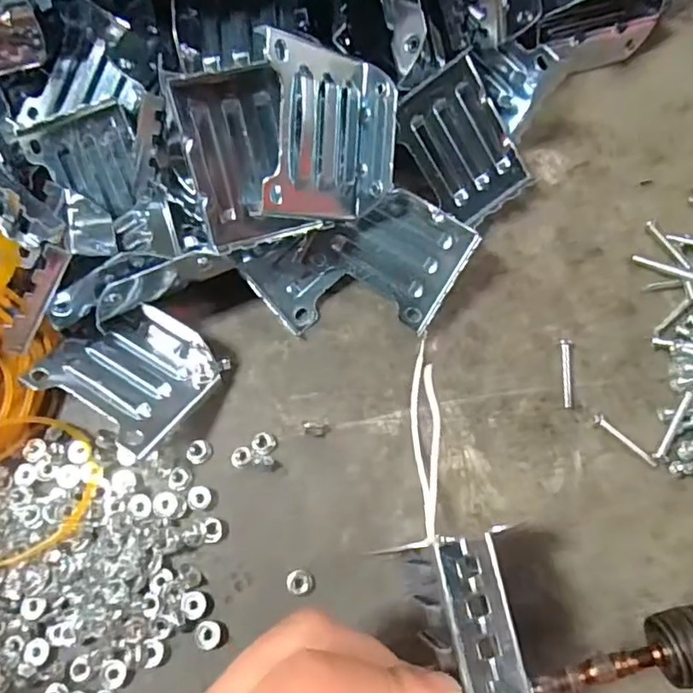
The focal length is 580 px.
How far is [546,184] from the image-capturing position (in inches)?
10.22

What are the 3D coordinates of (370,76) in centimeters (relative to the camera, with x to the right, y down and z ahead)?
(0.9, -10.0, 21.7)

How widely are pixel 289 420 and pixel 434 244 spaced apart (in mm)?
90

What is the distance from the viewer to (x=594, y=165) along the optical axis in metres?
0.261

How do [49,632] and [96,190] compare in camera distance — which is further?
[96,190]

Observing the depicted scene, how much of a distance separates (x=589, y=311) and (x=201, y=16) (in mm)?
190

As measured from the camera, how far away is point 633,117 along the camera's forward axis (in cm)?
26.9

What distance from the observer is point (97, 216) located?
0.782ft

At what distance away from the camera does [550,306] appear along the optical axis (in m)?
0.242

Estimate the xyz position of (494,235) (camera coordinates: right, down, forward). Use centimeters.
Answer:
(6.4, -4.8, 25.4)

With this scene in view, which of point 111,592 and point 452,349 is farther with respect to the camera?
point 452,349

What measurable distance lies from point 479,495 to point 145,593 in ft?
0.414

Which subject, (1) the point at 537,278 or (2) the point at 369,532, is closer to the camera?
(2) the point at 369,532

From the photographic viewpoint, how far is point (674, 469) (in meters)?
0.215

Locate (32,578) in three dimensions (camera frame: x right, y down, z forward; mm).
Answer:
(-111, 82, 207)

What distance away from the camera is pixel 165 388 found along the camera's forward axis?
221mm

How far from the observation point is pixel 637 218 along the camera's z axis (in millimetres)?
251

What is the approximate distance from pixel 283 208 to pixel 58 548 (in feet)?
0.474

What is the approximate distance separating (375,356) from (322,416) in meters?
0.033

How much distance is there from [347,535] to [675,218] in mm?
190

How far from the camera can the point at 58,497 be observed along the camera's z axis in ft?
0.727
